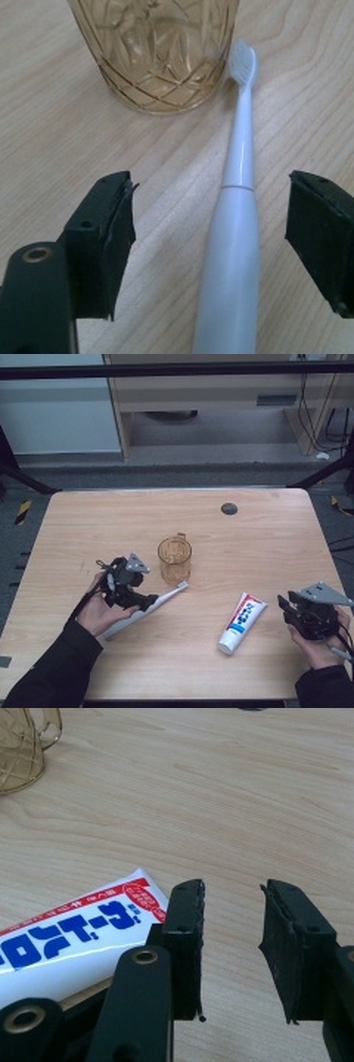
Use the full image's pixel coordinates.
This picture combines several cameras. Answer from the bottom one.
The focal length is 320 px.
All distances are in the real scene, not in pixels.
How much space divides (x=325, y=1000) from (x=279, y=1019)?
0.096 m

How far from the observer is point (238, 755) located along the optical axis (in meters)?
0.298

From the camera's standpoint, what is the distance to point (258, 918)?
19.3 cm

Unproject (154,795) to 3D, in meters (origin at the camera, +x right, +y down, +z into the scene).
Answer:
(-0.018, -0.073, 0.265)

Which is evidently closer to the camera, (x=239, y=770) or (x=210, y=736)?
(x=239, y=770)

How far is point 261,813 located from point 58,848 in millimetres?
154

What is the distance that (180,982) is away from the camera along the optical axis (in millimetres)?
78

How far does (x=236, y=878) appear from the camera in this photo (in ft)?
0.696

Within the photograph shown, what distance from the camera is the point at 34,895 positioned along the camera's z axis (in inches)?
8.18

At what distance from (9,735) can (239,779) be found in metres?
0.182

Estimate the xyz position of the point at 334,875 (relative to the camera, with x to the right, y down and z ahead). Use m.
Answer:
(0.108, -0.007, 0.212)

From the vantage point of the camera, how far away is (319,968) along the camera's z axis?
7.2 centimetres

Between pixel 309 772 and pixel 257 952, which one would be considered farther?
pixel 309 772

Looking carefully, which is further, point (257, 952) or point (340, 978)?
point (257, 952)

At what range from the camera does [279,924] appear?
3.35 inches

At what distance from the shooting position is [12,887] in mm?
212

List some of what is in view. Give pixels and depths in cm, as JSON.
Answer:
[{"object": "white toothpaste tube", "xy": [34, 952], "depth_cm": 15.2}]

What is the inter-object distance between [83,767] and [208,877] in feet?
0.530
